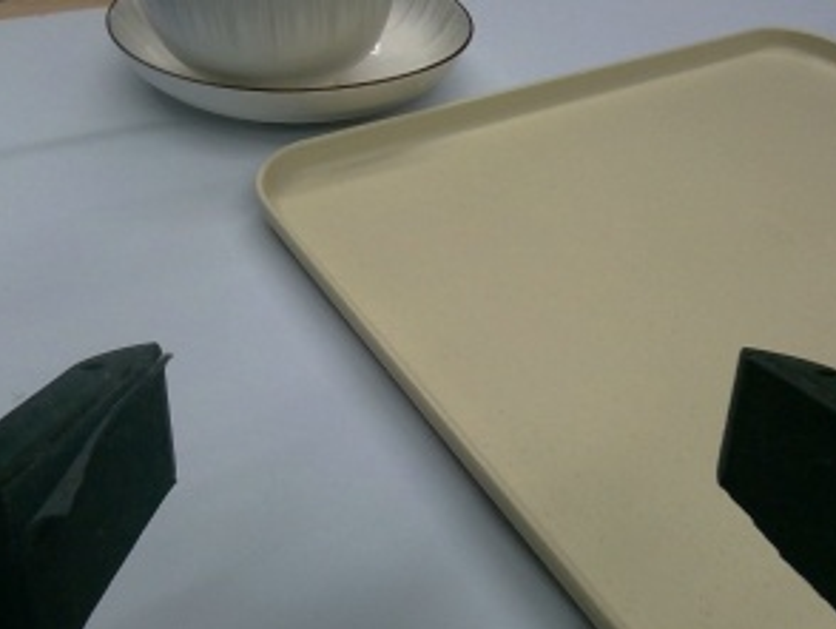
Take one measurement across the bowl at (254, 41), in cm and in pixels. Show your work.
Real size ≈ 9.0 cm
Edges: (163, 41), (376, 41)
Size in pixels = 376 − 163 = 213 px
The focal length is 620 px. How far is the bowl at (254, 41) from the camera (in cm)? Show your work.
Distance from the camera = focal length × real size ÷ size in pixels = 620 × 9.0 ÷ 213 = 26.2 cm
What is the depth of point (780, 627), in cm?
14.7
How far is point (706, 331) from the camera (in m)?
0.215
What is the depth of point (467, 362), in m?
0.198
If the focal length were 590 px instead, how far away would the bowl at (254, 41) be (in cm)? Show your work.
Distance from the camera = focal length × real size ÷ size in pixels = 590 × 9.0 ÷ 213 = 24.9 cm
